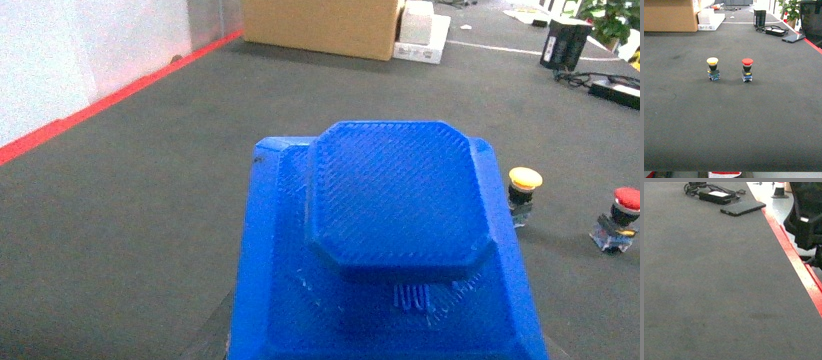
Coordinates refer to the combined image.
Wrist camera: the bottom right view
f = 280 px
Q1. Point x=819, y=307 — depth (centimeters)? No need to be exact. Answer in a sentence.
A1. From the lens, point x=819, y=307 is about 52 centimeters away.

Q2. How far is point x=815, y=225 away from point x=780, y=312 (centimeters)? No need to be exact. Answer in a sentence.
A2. Measured in 3D, the distance from point x=815, y=225 to point x=780, y=312 is 150 centimeters.

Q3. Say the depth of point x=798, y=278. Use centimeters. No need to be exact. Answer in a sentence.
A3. The estimated depth of point x=798, y=278 from the camera is 61 centimeters.

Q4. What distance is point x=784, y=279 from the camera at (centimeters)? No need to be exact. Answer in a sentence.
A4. Measured from the camera, point x=784, y=279 is 61 centimeters away.

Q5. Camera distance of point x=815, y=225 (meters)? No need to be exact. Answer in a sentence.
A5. The distance between the lens and point x=815, y=225 is 1.88 meters.

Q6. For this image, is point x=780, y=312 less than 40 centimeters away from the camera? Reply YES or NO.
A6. NO

